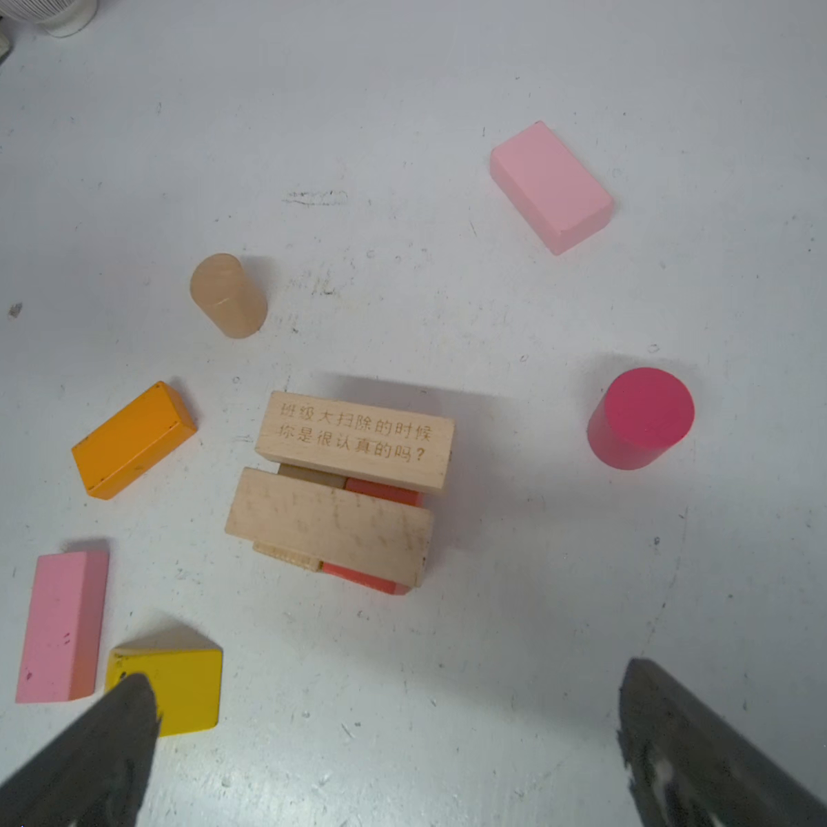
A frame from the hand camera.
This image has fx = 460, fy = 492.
Pushing the orange block at x=134, y=439 in a straight line until it touches the tower: which way does the orange block at x=134, y=439 travel in the camera's view, right or left?
Options: right | left
right
Moving the orange block at x=134, y=439 away from the photo's centre by pushing: which side is the pusher on, left or right?
Options: right | left
right
